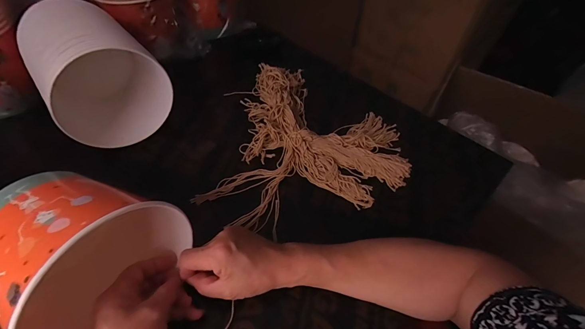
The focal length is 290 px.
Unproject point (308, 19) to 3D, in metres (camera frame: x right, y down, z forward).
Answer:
(0.085, -0.785, 1.577)

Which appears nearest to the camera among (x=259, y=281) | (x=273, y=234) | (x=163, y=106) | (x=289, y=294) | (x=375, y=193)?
(x=259, y=281)

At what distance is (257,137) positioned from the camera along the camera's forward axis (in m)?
0.489

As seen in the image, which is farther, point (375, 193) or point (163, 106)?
point (163, 106)

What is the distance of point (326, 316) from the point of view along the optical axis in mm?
336

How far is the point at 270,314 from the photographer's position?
0.335 meters

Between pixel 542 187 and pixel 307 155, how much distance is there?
1.655 feet

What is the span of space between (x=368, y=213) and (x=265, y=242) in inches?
6.65

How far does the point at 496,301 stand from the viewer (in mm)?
260

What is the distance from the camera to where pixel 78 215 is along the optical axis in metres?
0.240

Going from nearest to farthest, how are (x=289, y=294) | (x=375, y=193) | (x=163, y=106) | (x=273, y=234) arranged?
(x=289, y=294) < (x=273, y=234) < (x=375, y=193) < (x=163, y=106)

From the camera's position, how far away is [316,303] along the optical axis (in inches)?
13.57

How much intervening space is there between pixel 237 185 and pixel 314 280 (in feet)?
0.627

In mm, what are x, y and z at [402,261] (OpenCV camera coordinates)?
(119, 105, 317)

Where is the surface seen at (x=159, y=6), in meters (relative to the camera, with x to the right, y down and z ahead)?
(-0.272, -0.322, 0.593)

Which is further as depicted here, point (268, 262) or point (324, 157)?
point (324, 157)

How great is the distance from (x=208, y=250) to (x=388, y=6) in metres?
1.300

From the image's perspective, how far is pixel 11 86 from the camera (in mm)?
504

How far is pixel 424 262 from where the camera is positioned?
0.311 m

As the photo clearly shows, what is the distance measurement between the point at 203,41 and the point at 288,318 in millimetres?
608

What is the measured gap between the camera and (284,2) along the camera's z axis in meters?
1.578

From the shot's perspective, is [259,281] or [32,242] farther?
[259,281]

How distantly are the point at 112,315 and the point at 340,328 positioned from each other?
0.231 m
